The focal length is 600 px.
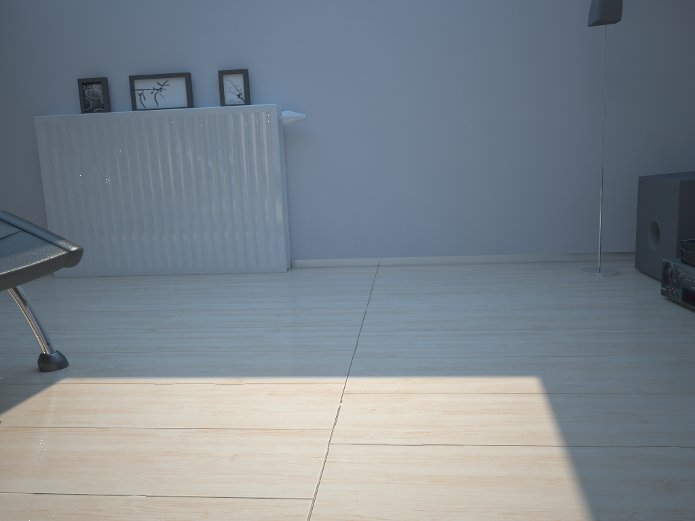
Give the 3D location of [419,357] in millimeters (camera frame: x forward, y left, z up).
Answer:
(1627, -195, -261)

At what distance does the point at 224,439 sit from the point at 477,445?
0.49m

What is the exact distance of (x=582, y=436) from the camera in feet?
3.75

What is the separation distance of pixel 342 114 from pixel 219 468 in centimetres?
212

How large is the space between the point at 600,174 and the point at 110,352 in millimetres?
2254

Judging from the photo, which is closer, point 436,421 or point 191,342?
point 436,421

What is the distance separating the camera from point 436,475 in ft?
3.36

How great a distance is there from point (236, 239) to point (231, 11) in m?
1.08

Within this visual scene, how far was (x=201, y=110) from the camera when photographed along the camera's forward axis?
2.83 metres

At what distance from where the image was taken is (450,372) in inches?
59.1

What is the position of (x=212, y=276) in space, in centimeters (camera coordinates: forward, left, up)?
(291, 65, -8)

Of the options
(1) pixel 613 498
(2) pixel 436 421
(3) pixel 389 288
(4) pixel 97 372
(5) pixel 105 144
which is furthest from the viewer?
(5) pixel 105 144

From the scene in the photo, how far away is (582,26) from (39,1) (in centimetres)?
259

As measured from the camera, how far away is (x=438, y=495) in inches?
38.0

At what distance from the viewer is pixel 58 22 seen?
9.68 feet

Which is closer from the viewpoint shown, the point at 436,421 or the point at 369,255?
the point at 436,421

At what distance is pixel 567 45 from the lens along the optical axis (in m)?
2.74

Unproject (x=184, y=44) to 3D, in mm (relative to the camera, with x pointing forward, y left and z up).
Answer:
(2908, 785, 1044)

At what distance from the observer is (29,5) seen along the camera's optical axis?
116 inches

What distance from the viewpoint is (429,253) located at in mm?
2963

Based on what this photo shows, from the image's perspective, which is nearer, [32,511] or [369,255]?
[32,511]

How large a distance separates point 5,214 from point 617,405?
1.51 meters

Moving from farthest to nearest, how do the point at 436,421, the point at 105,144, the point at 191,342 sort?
the point at 105,144, the point at 191,342, the point at 436,421
